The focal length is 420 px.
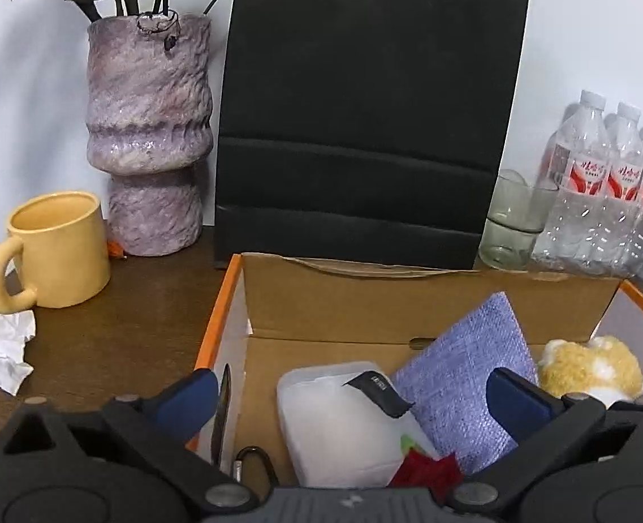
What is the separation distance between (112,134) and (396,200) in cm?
27.0

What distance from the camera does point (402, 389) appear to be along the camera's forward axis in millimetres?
244

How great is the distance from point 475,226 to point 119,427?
0.363 metres

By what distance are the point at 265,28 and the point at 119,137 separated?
0.162 m

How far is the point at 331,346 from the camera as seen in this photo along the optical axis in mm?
318

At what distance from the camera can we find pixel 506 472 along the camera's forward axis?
6.2 centimetres

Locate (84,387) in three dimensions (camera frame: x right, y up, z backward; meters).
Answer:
(-0.167, -0.086, -0.254)

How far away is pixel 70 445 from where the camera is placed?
0.066 metres

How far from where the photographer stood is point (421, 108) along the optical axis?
1.111ft

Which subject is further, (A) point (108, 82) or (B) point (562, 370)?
(A) point (108, 82)

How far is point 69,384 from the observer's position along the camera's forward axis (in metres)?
0.253

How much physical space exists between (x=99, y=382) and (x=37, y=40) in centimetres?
45.5

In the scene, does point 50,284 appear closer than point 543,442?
No

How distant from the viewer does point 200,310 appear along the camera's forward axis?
1.140 ft

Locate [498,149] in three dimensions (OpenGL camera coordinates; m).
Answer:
(0.156, 0.100, -0.343)

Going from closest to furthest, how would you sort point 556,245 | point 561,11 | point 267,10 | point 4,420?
point 4,420 < point 267,10 < point 561,11 < point 556,245

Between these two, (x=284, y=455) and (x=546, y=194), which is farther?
(x=546, y=194)

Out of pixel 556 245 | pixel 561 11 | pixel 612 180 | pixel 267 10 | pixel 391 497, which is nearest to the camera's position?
pixel 391 497

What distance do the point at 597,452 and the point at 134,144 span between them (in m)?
0.388

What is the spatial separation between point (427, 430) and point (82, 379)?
0.233 meters

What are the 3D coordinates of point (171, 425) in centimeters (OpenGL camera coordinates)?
(-4.3, -4.5, -10.7)

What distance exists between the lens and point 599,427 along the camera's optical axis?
2.98 inches

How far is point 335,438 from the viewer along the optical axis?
185 millimetres
